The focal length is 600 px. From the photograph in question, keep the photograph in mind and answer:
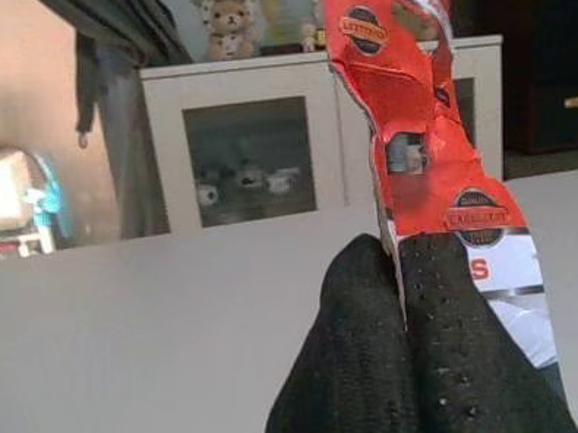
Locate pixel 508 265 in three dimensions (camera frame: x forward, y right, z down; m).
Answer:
(0.106, 0.040, 0.009)

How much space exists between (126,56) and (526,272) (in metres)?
1.291

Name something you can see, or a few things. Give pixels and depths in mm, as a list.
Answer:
- wrapper (422,123): 122 mm

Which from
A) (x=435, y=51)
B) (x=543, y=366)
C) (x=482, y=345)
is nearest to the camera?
(x=482, y=345)

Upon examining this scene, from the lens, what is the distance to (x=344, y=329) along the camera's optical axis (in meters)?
0.070

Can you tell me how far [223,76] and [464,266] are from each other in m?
1.038

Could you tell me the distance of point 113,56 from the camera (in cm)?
130.3

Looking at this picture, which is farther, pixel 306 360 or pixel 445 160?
pixel 445 160

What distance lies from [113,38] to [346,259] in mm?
1271

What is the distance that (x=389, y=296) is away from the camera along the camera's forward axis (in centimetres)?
8.0

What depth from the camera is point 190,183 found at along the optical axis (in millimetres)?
1125

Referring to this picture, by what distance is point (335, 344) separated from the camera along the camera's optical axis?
69 mm

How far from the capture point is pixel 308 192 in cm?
119.1

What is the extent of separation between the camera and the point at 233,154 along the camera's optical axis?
1147mm

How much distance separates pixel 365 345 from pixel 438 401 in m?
0.011

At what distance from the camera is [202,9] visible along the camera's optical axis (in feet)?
4.080

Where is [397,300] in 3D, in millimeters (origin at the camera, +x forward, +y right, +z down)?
(80, 15, 11)

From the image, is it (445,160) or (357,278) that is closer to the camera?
(357,278)
